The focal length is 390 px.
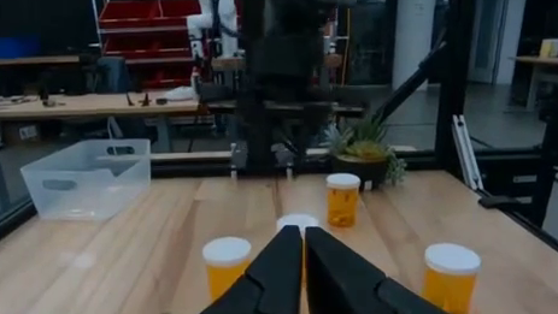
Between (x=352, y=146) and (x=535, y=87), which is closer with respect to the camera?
(x=352, y=146)

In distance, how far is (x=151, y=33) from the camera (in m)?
3.56

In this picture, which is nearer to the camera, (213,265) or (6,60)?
(213,265)

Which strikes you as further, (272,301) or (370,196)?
(370,196)

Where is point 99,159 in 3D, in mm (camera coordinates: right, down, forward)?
(-344, 5, 740)

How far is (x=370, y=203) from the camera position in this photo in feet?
2.02

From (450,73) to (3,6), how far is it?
4.32m

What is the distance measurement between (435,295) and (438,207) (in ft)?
0.92

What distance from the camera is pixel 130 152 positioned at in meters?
0.74

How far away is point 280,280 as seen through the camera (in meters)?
0.07

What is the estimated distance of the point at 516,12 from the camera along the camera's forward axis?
470.9 cm

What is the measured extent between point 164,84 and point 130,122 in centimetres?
110.1

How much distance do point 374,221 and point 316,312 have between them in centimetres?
48.4

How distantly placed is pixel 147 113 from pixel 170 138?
0.35m

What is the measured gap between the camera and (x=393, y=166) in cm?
66.6

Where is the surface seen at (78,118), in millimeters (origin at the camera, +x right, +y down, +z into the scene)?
(-1018, -194, 1975)

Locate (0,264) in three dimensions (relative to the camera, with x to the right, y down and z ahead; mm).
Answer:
(-346, 133, 468)

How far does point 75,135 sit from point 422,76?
11.073ft

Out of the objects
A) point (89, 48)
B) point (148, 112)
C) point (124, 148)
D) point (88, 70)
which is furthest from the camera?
point (89, 48)

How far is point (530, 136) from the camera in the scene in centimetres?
321.3

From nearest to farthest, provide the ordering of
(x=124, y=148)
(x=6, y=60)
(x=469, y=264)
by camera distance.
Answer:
(x=469, y=264) → (x=124, y=148) → (x=6, y=60)

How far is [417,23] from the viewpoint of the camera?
461.0cm

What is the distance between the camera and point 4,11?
367.4 centimetres
